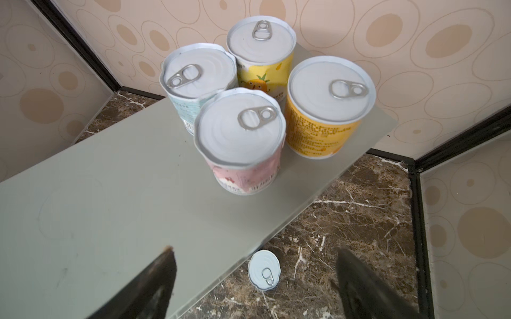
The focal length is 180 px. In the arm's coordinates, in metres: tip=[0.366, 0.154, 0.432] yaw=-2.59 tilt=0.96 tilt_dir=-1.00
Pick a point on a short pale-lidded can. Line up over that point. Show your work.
Short pale-lidded can: at (330, 88)
Where the gripper would land: (258, 260)
Gap right in the picture ≈ 0.070 m
Gap up in the picture ≈ 0.125 m
Picture right, in the arm's axes = (cos(yaw), sin(yaw)) = (cos(-2.59), sin(-2.59)) = (-0.852, -0.524)
Picture up, in the arm's axes = (-sin(yaw), cos(yaw)) = (0.524, -0.852)
Move = gap right * picture right + gap up * picture up = 0.070 * (-0.852, -0.524) + 0.125 * (0.524, -0.852) = (0.006, -0.143) m
New position = tip + move = (0.366, 0.154) + (0.006, -0.143) = (0.372, 0.011) m
Length of the move = sqrt(0.006^2 + (-0.143)^2) = 0.143 m
Lined up before moving (within 0.02 m)? 0.143 >= 0.02, so no
